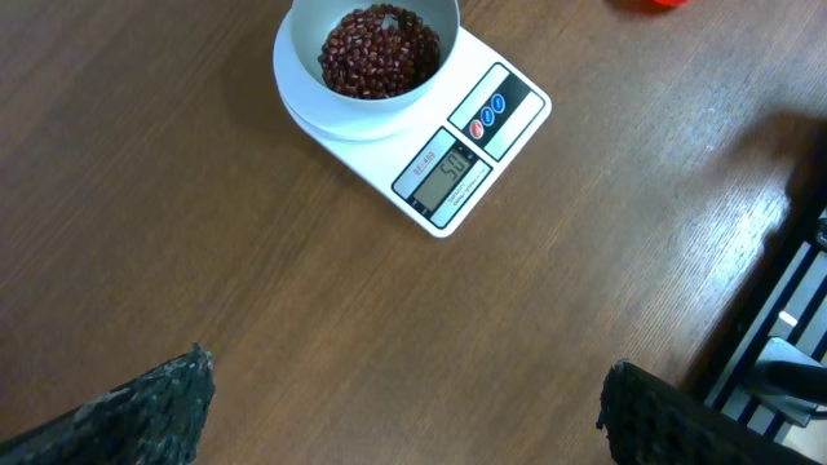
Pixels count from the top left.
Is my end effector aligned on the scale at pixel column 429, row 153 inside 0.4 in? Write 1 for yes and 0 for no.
0
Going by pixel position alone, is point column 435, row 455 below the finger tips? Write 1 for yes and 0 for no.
1
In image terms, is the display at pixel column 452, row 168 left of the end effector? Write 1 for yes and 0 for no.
0
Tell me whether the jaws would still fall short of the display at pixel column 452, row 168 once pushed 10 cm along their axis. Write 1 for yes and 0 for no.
1
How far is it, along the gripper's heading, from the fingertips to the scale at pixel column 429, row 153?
266 mm
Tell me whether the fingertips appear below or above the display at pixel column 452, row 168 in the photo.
below
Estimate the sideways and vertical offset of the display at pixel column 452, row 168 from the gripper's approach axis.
right by 32 mm and down by 32 mm
